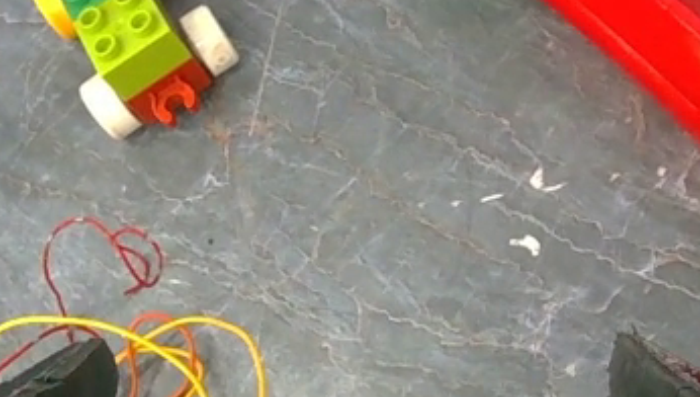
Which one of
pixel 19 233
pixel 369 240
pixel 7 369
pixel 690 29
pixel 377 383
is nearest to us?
pixel 690 29

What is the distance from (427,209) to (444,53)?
0.218 ft

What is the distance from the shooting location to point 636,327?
283mm

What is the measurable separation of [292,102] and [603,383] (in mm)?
165

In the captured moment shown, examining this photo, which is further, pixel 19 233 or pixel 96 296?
pixel 19 233

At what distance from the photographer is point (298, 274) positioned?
32.5cm

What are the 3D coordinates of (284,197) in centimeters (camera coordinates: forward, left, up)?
(34.1, 2.5, 0.0)

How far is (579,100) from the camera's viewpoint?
323 mm

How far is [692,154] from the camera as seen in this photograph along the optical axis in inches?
11.89

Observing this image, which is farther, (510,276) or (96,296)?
(96,296)

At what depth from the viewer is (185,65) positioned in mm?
347

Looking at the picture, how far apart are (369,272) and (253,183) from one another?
0.207 feet

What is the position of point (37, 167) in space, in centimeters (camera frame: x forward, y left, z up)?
(38.2, 13.5, 1.3)

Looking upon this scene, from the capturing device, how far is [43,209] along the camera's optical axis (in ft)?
1.218

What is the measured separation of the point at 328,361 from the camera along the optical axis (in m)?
0.307

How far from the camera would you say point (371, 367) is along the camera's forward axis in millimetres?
302

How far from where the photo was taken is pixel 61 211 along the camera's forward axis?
368mm

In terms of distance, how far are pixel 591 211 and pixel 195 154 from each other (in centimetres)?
16.0

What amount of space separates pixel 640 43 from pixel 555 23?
59mm

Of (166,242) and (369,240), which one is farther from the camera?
(166,242)

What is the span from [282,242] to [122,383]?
8.0 cm

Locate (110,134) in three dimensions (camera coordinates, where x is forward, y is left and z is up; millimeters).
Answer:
(378, 102, 27)

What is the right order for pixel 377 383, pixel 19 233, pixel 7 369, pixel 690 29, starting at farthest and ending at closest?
pixel 19 233 > pixel 7 369 > pixel 377 383 > pixel 690 29
